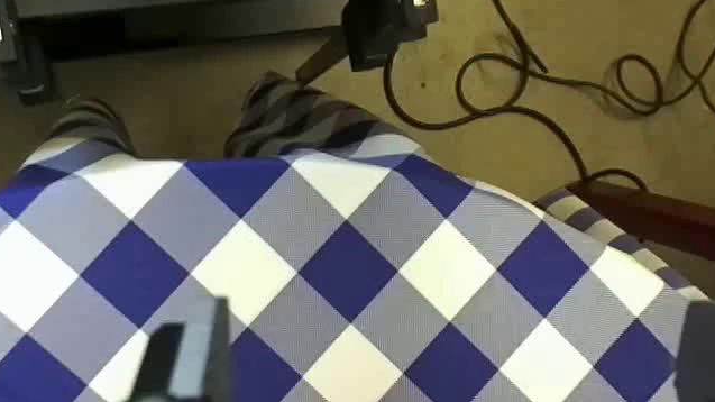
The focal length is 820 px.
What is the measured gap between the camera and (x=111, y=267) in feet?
1.428

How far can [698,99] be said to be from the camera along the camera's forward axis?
4.584 ft

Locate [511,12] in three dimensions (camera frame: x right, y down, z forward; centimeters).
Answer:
(23.6, -29.1, 131.2)

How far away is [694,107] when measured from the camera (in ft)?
4.579

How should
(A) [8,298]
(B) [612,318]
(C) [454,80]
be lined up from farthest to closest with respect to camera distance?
(C) [454,80] → (B) [612,318] → (A) [8,298]

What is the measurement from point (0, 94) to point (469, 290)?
869 millimetres

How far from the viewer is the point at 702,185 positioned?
1407 mm

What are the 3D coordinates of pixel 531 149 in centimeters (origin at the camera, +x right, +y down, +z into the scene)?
(27.3, -8.0, 133.2)

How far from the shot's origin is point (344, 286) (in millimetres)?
469

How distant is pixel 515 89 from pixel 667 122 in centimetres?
26.6

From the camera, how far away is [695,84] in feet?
4.565

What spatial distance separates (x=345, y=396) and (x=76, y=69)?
0.820 meters

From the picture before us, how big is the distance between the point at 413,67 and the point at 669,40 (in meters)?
0.429

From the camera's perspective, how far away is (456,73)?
1.296 meters

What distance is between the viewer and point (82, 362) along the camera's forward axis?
0.433 meters

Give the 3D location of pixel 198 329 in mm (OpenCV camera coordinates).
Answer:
(-28, 22, 141)

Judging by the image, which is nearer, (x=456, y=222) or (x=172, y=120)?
(x=456, y=222)

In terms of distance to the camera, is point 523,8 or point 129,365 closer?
point 129,365

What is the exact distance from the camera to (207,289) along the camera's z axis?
449 millimetres

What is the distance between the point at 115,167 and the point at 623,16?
1.104m

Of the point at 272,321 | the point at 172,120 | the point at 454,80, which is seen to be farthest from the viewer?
the point at 454,80

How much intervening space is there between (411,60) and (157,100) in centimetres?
39.0

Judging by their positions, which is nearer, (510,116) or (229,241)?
(229,241)
